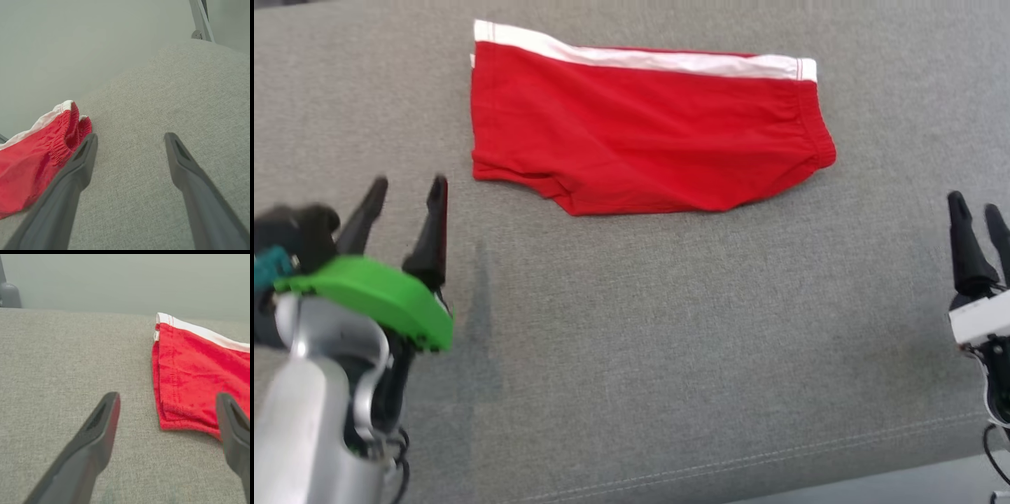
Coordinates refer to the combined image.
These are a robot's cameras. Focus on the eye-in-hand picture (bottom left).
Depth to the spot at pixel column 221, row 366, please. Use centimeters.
25.2 centimeters.
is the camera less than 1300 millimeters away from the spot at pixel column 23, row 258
Yes.
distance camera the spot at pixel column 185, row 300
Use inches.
24.9 inches.
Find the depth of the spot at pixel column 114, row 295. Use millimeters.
617 millimeters.
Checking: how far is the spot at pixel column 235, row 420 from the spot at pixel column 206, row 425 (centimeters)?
11.8 centimeters.
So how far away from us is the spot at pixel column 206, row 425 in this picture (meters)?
0.192 meters.
